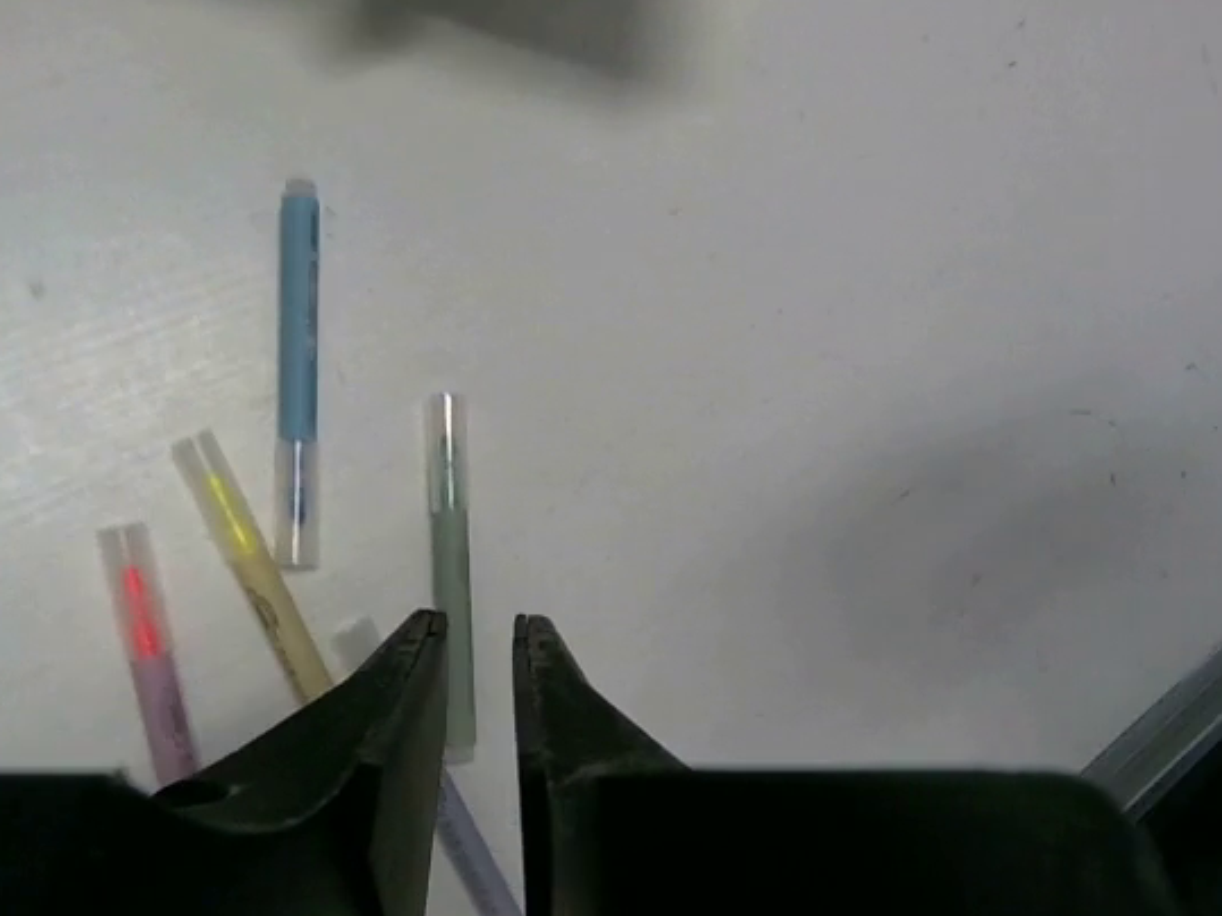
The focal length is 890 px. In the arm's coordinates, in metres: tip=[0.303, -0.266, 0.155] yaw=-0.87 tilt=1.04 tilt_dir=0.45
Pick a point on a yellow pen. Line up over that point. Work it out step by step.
Yellow pen: at (202, 465)
Going straight down, the gripper lands at: (324, 630)
Gap right in the picture ≈ -0.037 m
Gap up in the picture ≈ 0.049 m
Picture right, in the arm's axes = (cos(yaw), sin(yaw)) = (cos(-0.87), sin(-0.87)) = (0.645, -0.764)
Picture up, in the arm's axes = (-sin(yaw), cos(yaw)) = (0.764, 0.645)
Move = gap right × picture right + gap up × picture up = -0.037 × (0.645, -0.764) + 0.049 × (0.764, 0.645) = (0.014, 0.060) m
Target = tip + move = (0.303, -0.266) + (0.014, 0.060) = (0.317, -0.206) m
Length of the move = √(0.014² + 0.060²) = 0.062 m
Already lined up (within 0.02 m)? 0.062 ≥ 0.02, so no
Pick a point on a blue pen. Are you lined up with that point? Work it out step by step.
Blue pen: at (298, 200)
Going straight down, the gripper lands at: (324, 630)
Gap right in the picture ≈ -0.013 m
Gap up in the picture ≈ 0.132 m
Picture right, in the arm's axes = (cos(yaw), sin(yaw)) = (cos(-0.87), sin(-0.87)) = (0.645, -0.764)
Picture up, in the arm's axes = (-sin(yaw), cos(yaw)) = (0.764, 0.645)
Move = gap right × picture right + gap up × picture up = -0.013 × (0.645, -0.764) + 0.132 × (0.764, 0.645) = (0.092, 0.095) m
Target = tip + move = (0.303, -0.266) + (0.092, 0.095) = (0.395, -0.171) m
Length of the move = √(0.092² + 0.095²) = 0.132 m
Lined up (within 0.02 m)? 0.132 ≥ 0.02, so no
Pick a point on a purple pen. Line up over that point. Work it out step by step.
Purple pen: at (128, 556)
Going straight down, the gripper lands at: (324, 630)
Gap right in the picture ≈ -0.058 m
Gap up in the picture ≈ 0.021 m
Picture right, in the arm's axes = (cos(yaw), sin(yaw)) = (cos(-0.87), sin(-0.87)) = (0.645, -0.764)
Picture up, in the arm's axes = (-sin(yaw), cos(yaw)) = (0.764, 0.645)
Move = gap right × picture right + gap up × picture up = -0.058 × (0.645, -0.764) + 0.021 × (0.764, 0.645) = (-0.021, 0.058) m
Target = tip + move = (0.303, -0.266) + (-0.021, 0.058) = (0.282, -0.208) m
Length of the move = √((-0.021)² + 0.058²) = 0.062 m
Already lined up (within 0.02 m)? 0.062 ≥ 0.02, so no
